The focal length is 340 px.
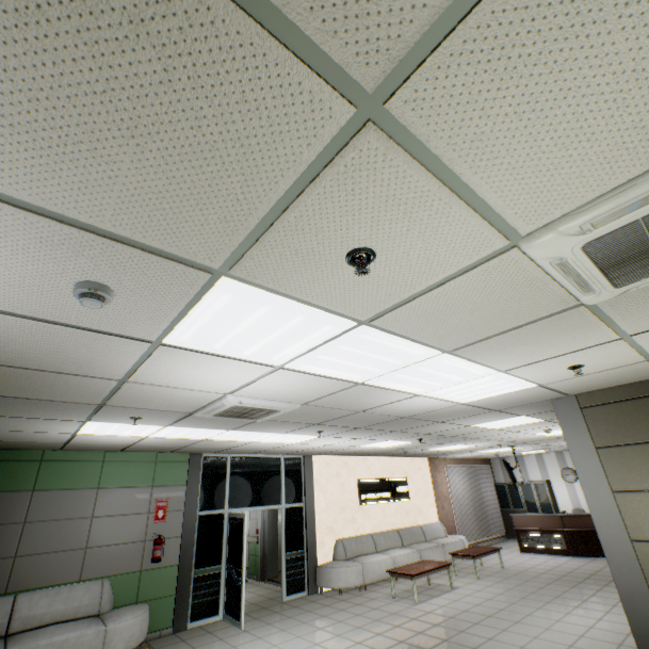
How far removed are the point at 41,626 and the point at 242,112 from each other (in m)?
7.97

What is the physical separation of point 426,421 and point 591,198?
16.5 ft

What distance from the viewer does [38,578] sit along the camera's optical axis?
5.56 meters

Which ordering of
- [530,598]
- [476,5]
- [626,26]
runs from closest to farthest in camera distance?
[476,5] → [626,26] → [530,598]

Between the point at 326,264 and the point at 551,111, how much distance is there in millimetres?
971

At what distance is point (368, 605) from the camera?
7.32 m

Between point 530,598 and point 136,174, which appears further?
point 530,598

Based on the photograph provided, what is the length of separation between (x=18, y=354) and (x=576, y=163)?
3327 millimetres

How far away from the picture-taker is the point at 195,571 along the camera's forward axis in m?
7.04

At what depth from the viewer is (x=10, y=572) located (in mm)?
5377

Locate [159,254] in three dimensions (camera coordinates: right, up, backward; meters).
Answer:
(-0.74, 0.31, -1.53)

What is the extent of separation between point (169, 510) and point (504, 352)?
7429mm

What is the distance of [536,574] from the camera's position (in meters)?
8.98

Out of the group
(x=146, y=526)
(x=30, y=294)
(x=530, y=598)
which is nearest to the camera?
(x=30, y=294)

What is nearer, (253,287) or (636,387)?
(253,287)

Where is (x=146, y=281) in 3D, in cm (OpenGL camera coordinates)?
(-89, 21, -168)

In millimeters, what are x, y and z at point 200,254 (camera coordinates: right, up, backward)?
(-554, 314, -1524)

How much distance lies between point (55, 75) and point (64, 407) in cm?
387

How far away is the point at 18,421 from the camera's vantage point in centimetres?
411

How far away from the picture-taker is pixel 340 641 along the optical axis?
5668 millimetres

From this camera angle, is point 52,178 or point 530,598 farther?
point 530,598

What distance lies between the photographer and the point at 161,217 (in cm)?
132

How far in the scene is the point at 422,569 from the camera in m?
7.88
